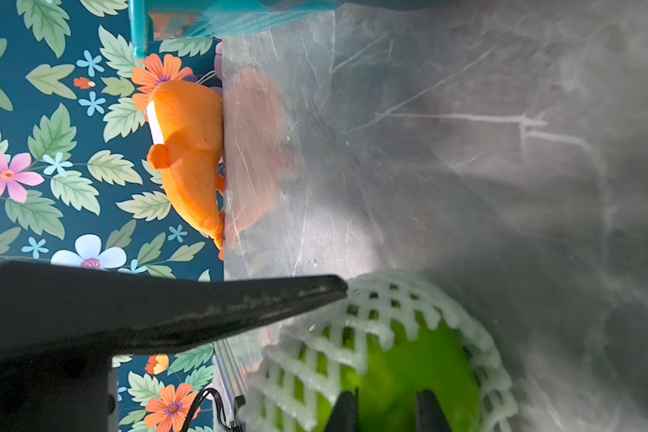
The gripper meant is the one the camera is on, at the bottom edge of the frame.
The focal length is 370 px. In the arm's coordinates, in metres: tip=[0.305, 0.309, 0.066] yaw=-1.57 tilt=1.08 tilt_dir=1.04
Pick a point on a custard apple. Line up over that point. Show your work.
Custard apple: at (403, 374)
Spot straight below the gripper: (379, 411)
Offset right in the picture ≈ 0.000 m
Offset up in the picture ≈ 0.007 m
Picture right, in the arm's axes = (cos(yaw), sin(yaw)) = (cos(-1.57), sin(-1.57)) = (0.001, -1.000)
Picture up, in the arm's axes = (-sin(yaw), cos(yaw)) = (1.000, 0.001)
Move = offset right × picture right + offset up × picture up = 0.000 × (0.001, -1.000) + 0.007 × (1.000, 0.001) = (0.007, 0.000) m
Goal = tip + move = (0.305, 0.309) + (0.007, 0.000) = (0.312, 0.309) m
Distance to move = √(0.007² + 0.000²) = 0.007 m
Already lined up (within 0.02 m)? 0.007 < 0.02, so yes
